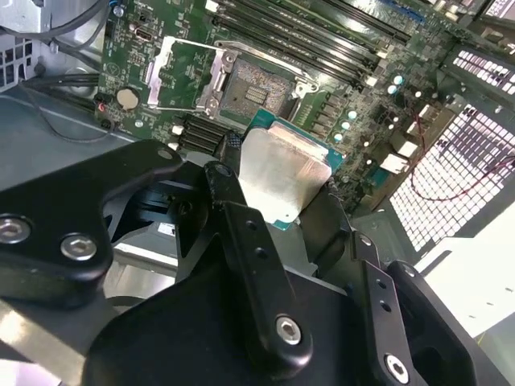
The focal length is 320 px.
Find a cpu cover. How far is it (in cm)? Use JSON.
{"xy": [157, 67], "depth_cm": 24.8}
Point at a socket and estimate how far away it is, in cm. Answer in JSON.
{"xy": [253, 92], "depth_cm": 30.1}
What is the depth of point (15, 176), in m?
0.234
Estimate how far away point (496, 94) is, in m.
0.221
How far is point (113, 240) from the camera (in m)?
0.093
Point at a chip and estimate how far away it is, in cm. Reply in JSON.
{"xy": [286, 172], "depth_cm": 14.5}
